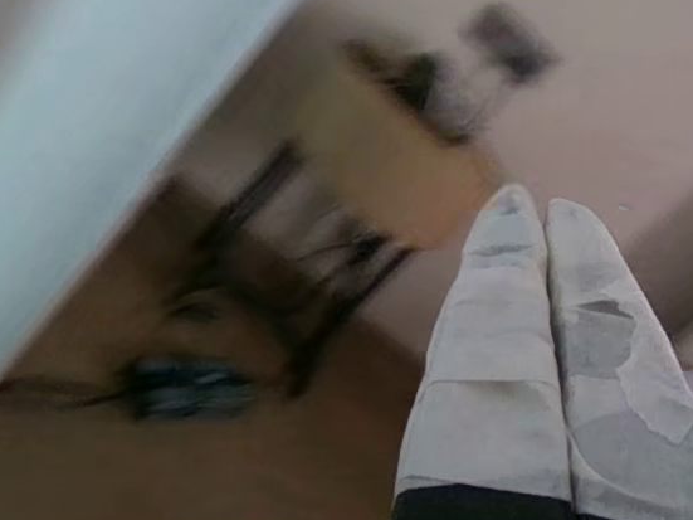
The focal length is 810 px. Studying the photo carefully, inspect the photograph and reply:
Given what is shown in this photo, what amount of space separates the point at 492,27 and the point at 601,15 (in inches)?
9.77

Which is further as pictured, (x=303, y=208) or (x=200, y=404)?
(x=303, y=208)

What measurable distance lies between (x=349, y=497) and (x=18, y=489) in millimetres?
659

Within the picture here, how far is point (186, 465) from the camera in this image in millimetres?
1429

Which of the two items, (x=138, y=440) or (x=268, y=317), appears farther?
(x=268, y=317)

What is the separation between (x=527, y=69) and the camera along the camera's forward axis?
184.3 cm

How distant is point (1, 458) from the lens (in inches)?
47.89

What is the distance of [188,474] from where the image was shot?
4.637ft

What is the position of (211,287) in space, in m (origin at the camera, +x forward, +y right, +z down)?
(1.886, -0.297, 0.062)

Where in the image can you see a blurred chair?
(357, 174)

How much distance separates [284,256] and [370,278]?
369 millimetres

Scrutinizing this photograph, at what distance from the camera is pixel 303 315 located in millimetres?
2041

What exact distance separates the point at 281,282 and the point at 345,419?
430 millimetres

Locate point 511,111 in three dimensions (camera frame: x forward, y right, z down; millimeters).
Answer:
(1890, 392, -353)

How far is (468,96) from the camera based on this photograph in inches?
74.24

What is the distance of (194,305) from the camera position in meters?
1.794

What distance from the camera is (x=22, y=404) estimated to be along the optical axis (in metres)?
1.312
